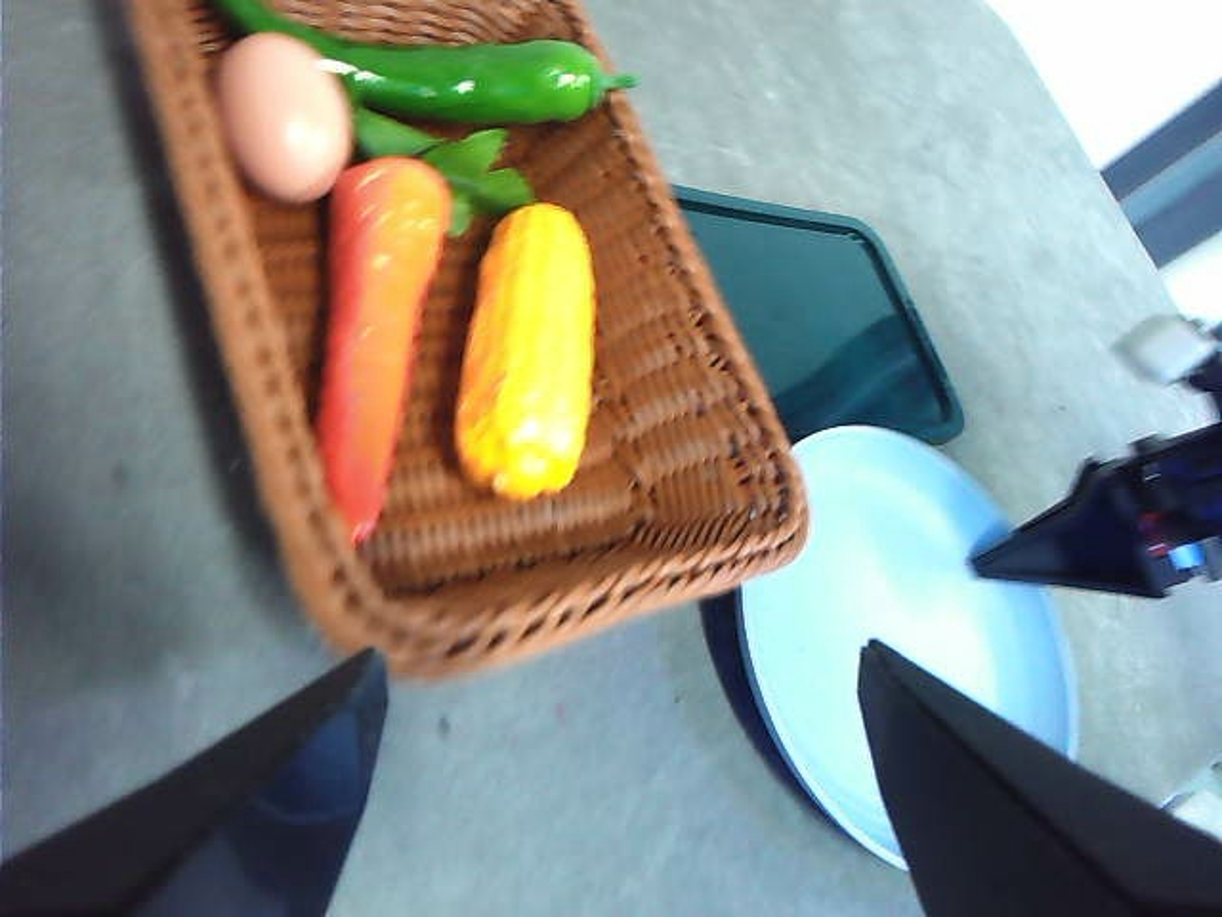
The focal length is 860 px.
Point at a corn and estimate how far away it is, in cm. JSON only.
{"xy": [526, 348], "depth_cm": 30.1}
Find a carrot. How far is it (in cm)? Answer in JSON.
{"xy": [373, 316], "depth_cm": 29.0}
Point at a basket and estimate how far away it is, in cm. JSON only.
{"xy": [231, 308], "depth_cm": 23.8}
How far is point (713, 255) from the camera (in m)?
0.492
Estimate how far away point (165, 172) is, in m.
0.322
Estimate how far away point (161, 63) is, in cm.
26.2
